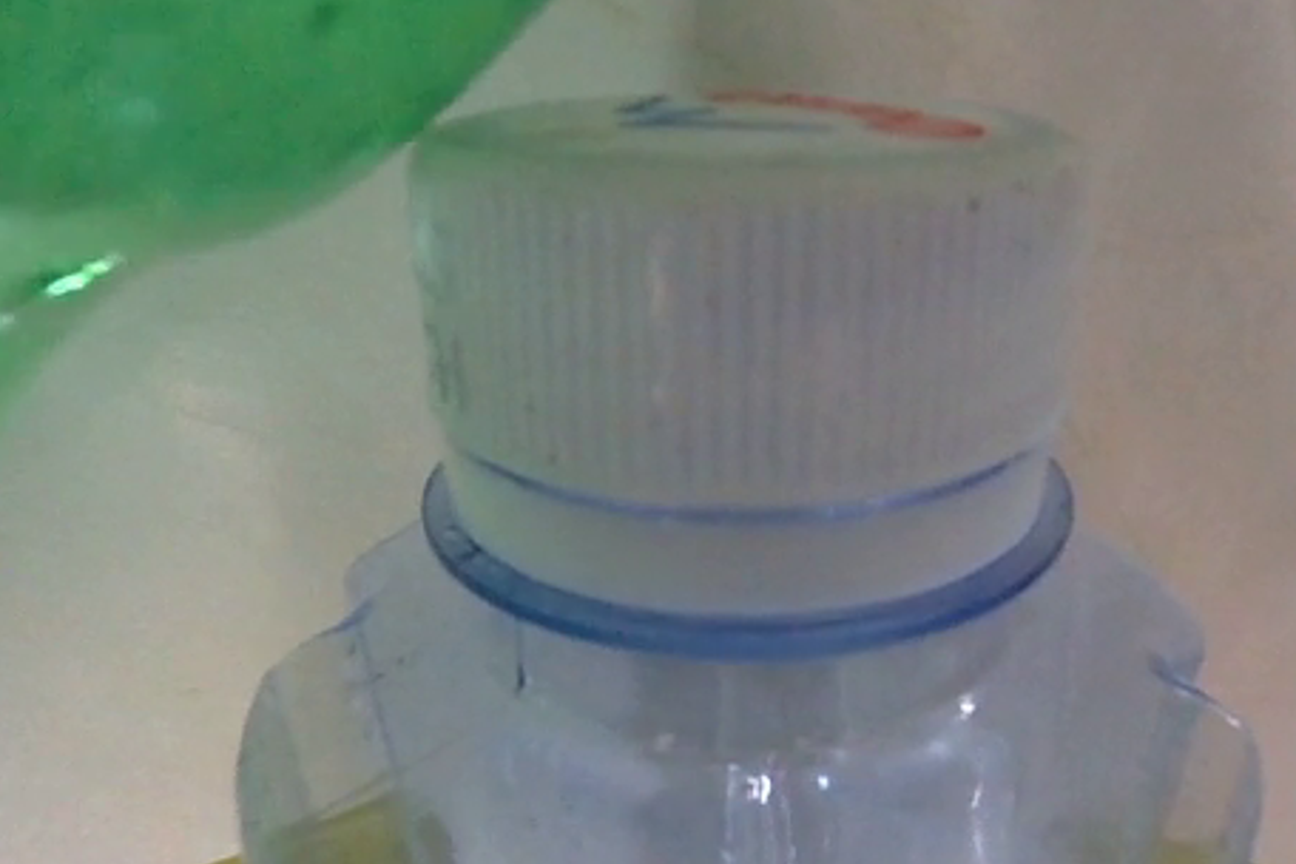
<question>Would the white cap make it through a 8 centimeters-wide passage? Write 1 for yes and 0 for no.</question>
<answer>1</answer>
<question>How far are the green bottle near (x=146, y=12) and the white cap near (x=751, y=331) from each other (centimetres)?</question>
<answer>approximately 5 centimeters</answer>
<question>How far off is the white cap from whoever took this picture (centimetres)?</question>
<answer>approximately 8 centimeters</answer>
